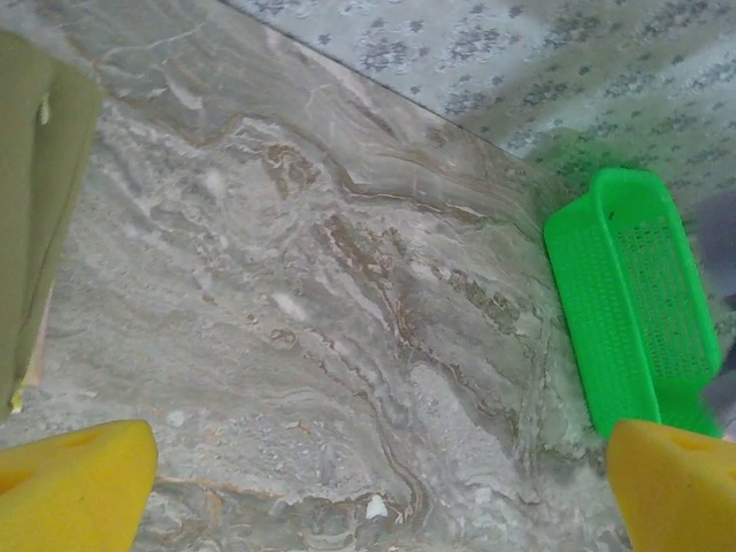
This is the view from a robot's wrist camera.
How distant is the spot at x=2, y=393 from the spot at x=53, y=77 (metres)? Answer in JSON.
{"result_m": 0.166}
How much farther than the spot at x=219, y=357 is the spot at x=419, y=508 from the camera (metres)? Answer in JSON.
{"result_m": 0.075}
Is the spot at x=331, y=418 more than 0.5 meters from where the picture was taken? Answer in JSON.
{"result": false}
